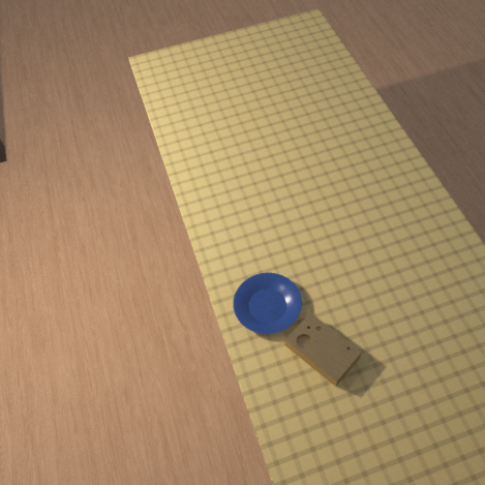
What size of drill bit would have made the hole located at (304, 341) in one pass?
~31 millimetres
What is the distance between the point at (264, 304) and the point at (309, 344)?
~133 millimetres
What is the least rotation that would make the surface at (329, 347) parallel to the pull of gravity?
~90°
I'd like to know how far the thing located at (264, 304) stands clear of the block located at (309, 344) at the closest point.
~14 millimetres
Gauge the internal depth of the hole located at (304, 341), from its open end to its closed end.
~9 millimetres
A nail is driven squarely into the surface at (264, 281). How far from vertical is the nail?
~24°
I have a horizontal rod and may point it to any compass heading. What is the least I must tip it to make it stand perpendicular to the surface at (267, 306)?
~90°
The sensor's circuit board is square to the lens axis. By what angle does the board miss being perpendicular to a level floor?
~56°
